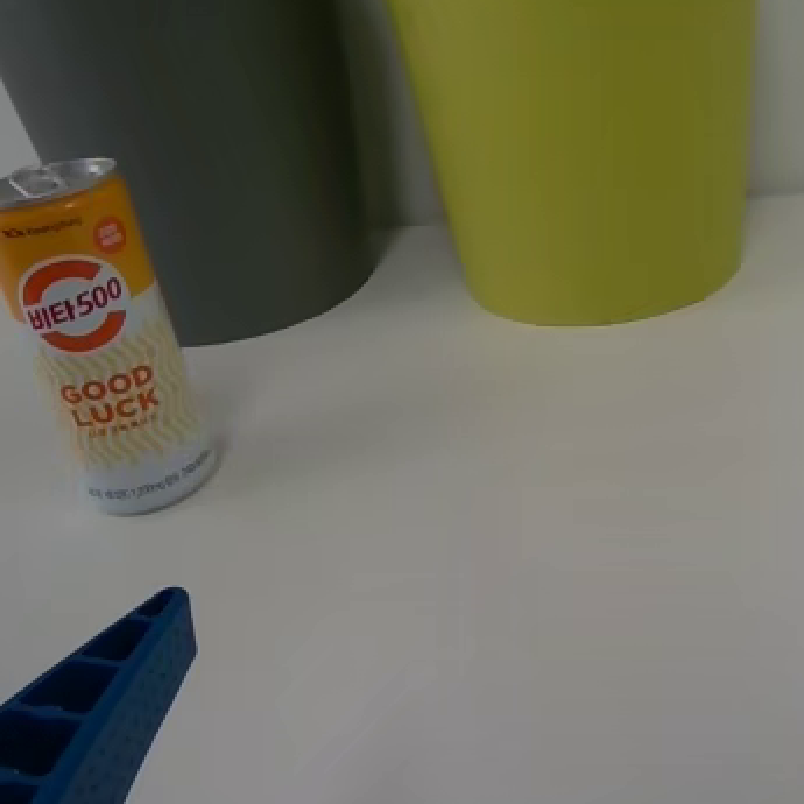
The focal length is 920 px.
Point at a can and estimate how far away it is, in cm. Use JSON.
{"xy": [75, 262], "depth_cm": 32.0}
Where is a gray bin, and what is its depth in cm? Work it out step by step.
Pixel: (210, 50)
Edge pixels: (26, 130), (348, 94)
Size in pixels = √((348 − 26)² + (130 − 94)²) = 324 px
True size ≈ 16.6 cm
Depth = focal length × true size ÷ size in pixels = 920 × 16.6 ÷ 324 = 47.1 cm
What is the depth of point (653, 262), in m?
0.451
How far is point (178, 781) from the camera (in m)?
0.248
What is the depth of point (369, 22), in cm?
57.4
